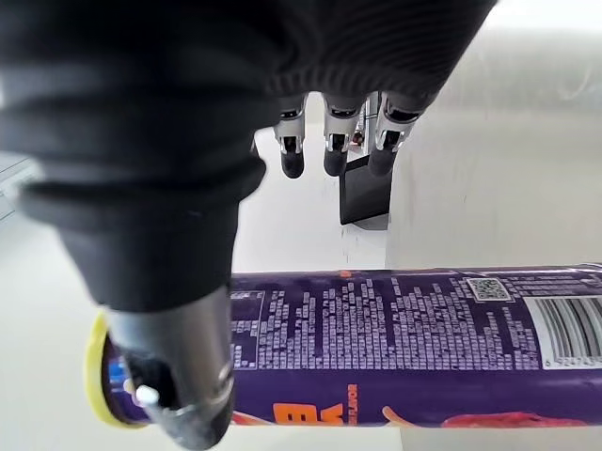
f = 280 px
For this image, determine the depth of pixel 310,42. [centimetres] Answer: Depth: 5.6 centimetres.
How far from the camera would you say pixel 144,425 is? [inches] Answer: Roughly 4.2 inches from the viewpoint.
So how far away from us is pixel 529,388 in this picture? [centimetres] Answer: Close to 8.6 centimetres.
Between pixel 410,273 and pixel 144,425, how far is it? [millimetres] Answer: Close to 117 millimetres.
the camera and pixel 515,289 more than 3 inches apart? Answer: yes
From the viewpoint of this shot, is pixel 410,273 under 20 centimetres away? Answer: yes
